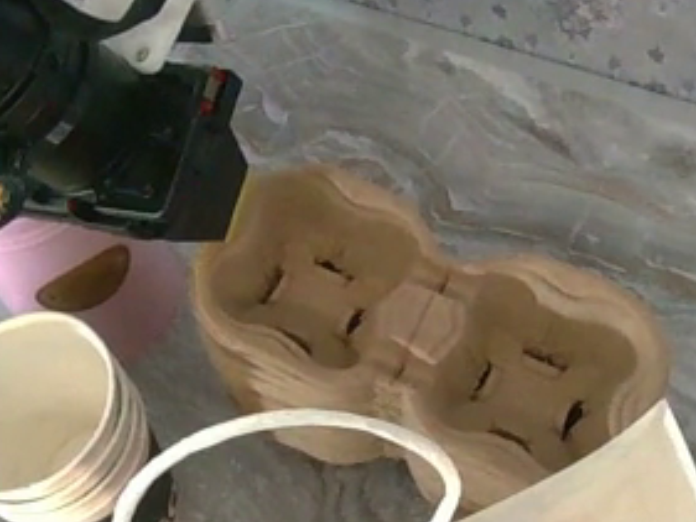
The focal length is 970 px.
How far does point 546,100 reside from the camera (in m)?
0.682

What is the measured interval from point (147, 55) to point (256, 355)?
5.65 inches

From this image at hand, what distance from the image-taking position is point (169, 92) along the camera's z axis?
1.178 ft

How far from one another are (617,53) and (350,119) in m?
0.192

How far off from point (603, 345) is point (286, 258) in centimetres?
16.1

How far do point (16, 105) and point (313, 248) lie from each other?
206 millimetres

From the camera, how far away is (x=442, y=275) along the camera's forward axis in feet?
1.499

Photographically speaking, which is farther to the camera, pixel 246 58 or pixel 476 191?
pixel 246 58

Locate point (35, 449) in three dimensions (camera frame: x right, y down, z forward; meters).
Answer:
(-0.151, 0.091, 0.460)

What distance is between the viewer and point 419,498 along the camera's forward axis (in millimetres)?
536

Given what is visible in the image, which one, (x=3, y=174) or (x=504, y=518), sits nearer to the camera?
(x=504, y=518)

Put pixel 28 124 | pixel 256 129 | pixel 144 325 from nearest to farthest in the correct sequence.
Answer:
pixel 28 124
pixel 144 325
pixel 256 129

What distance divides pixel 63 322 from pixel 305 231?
127mm

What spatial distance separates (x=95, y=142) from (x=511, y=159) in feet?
1.222

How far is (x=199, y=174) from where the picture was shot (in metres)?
0.364

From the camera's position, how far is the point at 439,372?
43.7 centimetres

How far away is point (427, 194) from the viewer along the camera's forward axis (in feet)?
2.134

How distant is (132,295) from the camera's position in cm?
57.3

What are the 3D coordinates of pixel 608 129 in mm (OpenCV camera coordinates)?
(174, -88, 660)

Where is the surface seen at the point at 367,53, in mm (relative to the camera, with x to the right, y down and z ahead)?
(14, -156, 730)

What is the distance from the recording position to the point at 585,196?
63.3cm

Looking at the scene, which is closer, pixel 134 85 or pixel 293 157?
pixel 134 85

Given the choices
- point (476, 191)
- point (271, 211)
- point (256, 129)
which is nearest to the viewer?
point (271, 211)
